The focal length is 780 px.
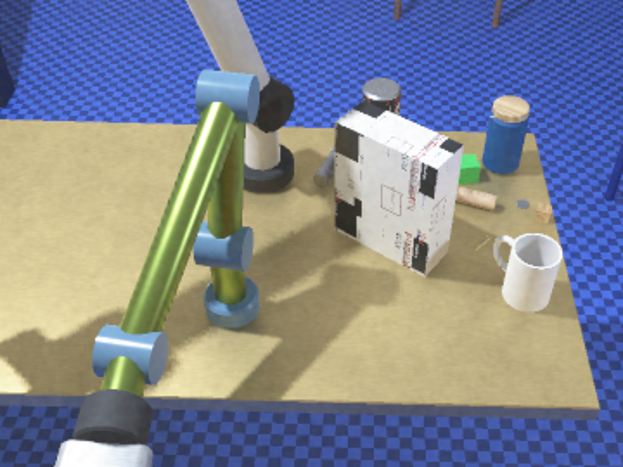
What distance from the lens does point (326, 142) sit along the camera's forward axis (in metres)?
1.404

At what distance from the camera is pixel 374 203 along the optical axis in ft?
3.738

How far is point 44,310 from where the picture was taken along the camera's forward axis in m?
1.134

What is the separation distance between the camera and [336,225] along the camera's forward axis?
1232 millimetres

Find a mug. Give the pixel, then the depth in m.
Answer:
[525, 279], 1.067 m

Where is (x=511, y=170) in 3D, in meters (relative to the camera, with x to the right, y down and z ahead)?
(0.346, -0.108, 1.322)

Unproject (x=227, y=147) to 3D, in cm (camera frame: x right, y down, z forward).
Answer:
(-9.9, -10.3, 94.8)

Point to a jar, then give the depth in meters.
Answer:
(506, 134), 1.267 meters

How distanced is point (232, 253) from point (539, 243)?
43.9 cm

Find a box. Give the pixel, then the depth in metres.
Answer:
[395,185], 1.088 metres

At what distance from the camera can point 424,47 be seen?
9.407 ft

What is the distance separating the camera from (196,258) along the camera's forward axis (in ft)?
3.353

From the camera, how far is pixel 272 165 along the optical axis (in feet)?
4.256

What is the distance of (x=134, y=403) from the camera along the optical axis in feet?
2.649
